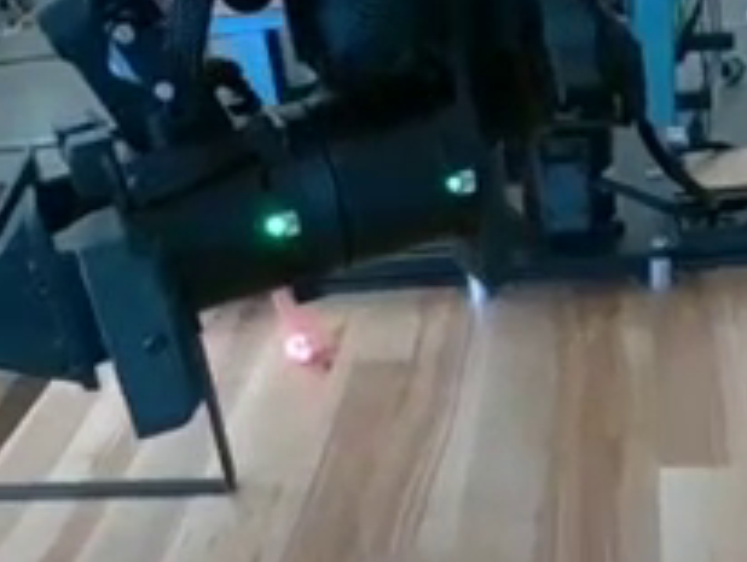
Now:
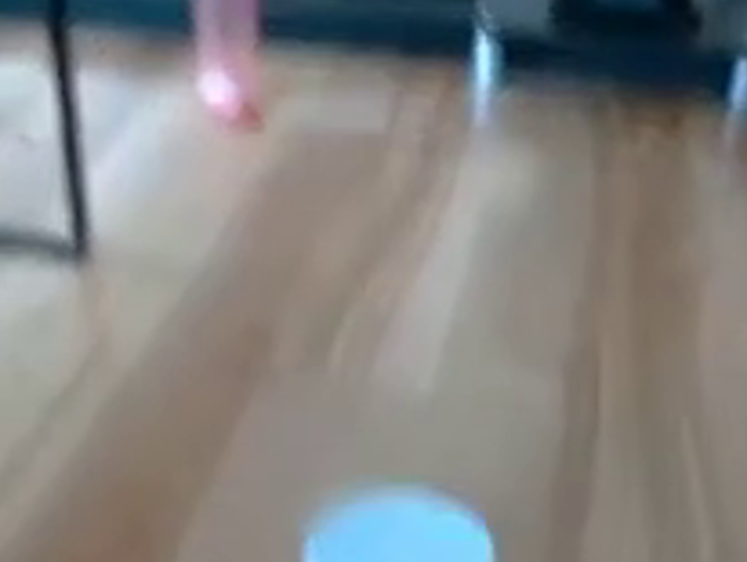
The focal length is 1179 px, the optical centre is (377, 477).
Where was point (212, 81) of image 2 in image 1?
[293, 342]
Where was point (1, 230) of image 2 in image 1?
[181, 480]
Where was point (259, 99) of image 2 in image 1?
[326, 343]
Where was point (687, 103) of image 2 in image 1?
[622, 293]
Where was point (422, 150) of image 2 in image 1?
[439, 366]
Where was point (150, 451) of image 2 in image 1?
out of view
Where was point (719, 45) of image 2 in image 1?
[635, 252]
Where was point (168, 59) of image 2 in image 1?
[263, 322]
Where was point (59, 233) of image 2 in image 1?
[217, 475]
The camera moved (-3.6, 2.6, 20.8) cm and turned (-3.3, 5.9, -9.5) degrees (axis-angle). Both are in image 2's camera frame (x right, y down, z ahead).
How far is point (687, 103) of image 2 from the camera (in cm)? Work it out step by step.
In image 1: (622, 293)
Lens distortion: small
Corrected for the turn = (622, 293) rotated by (3.3, -5.9, 9.5) degrees = (532, 260)
Shift in y = 260 - 103 = 157 px
Pixels from centre = 260 - 477 = -217 px
Depth = (focal length × move down - pixels from centre × move ahead) / shift = (1179 × 2.6 - (-217) × 20.8) / 157 = (3065.4 - (-4513.6)) / 157 = 7579 / 157 = 48.3 cm
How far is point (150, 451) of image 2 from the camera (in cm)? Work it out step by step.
In image 1: out of view, so can't triangulate
Depth by eye ≈ 28.5 cm
